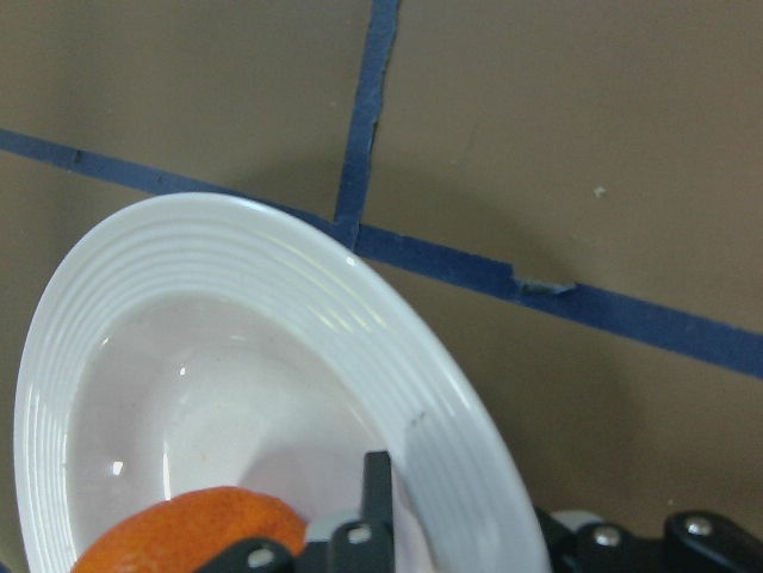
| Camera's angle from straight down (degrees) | 31 |
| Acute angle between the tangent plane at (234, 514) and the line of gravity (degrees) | 15 |
